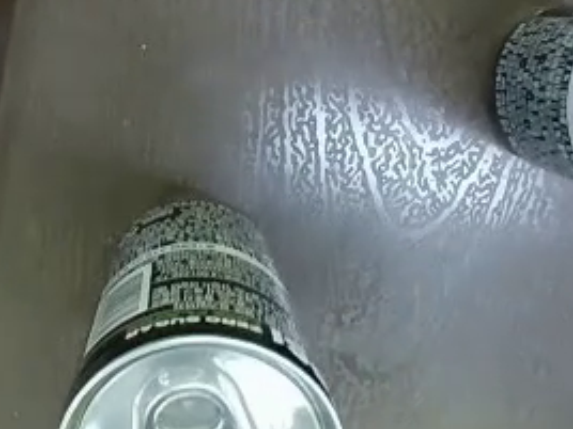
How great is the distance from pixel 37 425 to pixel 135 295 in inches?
4.95

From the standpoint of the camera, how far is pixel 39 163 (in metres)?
0.224

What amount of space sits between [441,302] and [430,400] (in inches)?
1.46

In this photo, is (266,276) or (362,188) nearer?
(266,276)

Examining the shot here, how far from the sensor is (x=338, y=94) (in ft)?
0.762

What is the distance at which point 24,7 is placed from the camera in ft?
0.694

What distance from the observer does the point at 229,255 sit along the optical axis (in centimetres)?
17.1

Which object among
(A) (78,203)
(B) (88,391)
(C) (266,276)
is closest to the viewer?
(B) (88,391)

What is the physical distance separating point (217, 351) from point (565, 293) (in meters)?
0.178

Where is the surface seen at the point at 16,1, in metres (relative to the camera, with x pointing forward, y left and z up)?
(0.210, 0.077, 0.064)

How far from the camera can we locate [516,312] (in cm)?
26.1

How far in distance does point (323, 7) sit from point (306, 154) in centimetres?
4.5

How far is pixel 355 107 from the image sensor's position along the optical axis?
23.4 centimetres

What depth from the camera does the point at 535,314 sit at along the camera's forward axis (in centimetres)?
26.2

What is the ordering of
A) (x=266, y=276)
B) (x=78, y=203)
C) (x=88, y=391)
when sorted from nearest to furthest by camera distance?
1. (x=88, y=391)
2. (x=266, y=276)
3. (x=78, y=203)

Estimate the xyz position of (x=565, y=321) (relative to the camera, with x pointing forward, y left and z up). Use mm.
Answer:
(265, -101, -36)

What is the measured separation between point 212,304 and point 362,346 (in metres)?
0.129

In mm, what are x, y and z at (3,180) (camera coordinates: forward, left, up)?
(223, 85, 12)

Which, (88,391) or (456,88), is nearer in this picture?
(88,391)

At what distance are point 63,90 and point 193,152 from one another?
0.141 feet

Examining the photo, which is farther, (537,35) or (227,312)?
(537,35)

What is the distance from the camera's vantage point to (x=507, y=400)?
0.270 metres

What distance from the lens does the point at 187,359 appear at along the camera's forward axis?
4.83 inches
